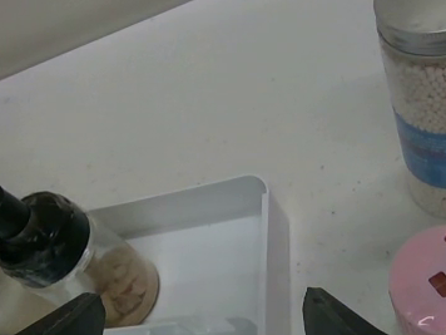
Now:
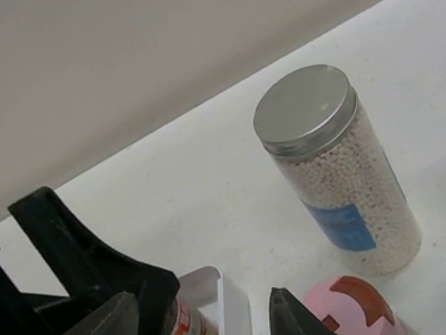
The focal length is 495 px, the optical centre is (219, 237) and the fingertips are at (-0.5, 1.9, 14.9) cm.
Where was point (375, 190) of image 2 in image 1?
out of view
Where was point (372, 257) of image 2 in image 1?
out of view
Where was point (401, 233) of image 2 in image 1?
out of view
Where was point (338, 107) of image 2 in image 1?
out of view
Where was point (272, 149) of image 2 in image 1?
[388, 39]
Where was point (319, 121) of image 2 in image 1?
out of view
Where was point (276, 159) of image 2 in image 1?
[388, 54]
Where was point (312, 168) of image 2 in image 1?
[442, 77]
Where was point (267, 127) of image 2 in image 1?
[394, 9]
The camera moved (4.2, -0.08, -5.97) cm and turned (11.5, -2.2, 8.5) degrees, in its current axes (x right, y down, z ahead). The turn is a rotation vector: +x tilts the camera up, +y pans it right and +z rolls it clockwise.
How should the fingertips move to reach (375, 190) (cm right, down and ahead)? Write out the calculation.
In image 1: out of view, so can't triangulate
Depth by eye: about 29.3 cm
Right of the camera = (x - centre x) * depth / focal length = (375 - 219) * 29.3 / 495 = 9.2 cm
Down from the camera = (y - centre y) * depth / focal length = (190 - 237) * 29.3 / 495 = -2.8 cm
From the fingertips = (right, down, depth) - fingertips = (9.2, -2.8, 29.3) - (-0.5, 1.9, 14.9) = (9.7, -4.7, 14.4) cm
If I closed now, would that point be between the fingertips? no
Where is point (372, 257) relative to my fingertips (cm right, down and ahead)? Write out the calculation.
In image 1: out of view, so can't triangulate
Depth by eye: about 33.5 cm
Right of the camera: about 10.5 cm
Down from the camera: about 1.4 cm
From the fingertips = (right, down, depth) - fingertips = (10.5, 1.4, 33.5) - (-0.5, 1.9, 14.9) = (11.0, -0.5, 18.6) cm
If I closed now, would that point be between the fingertips? no
